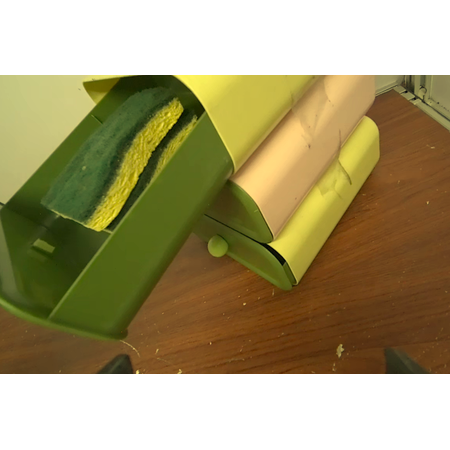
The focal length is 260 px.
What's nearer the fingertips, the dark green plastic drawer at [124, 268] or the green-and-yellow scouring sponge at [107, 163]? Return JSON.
{"value": "dark green plastic drawer"}
